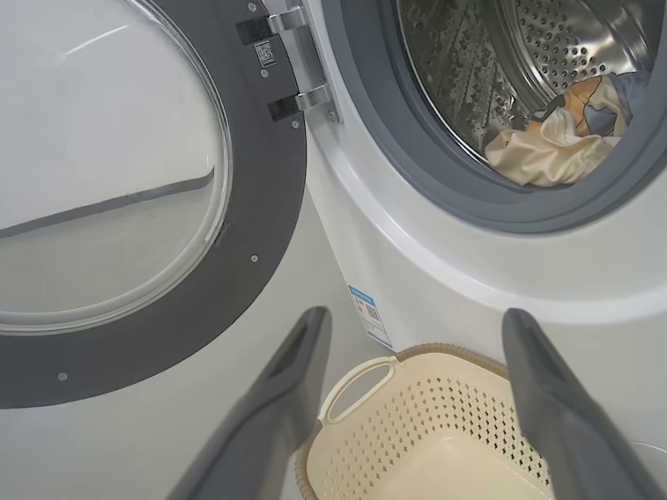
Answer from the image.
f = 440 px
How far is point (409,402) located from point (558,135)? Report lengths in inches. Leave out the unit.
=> 13.9
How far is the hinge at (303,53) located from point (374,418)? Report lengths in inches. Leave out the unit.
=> 16.3
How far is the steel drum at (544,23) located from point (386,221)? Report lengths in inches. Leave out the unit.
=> 15.5
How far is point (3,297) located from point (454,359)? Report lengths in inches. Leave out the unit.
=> 17.6
